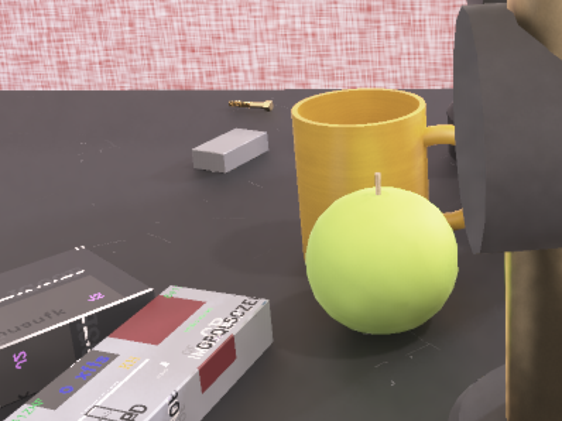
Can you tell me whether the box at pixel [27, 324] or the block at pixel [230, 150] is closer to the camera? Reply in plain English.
The nearer one is the box.
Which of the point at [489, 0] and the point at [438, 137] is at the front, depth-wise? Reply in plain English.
That's the point at [438, 137].
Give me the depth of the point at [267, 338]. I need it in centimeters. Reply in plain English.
It's 44 cm away.
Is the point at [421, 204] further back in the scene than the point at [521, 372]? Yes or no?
yes
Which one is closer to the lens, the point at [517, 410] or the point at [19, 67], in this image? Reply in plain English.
That would be the point at [517, 410].
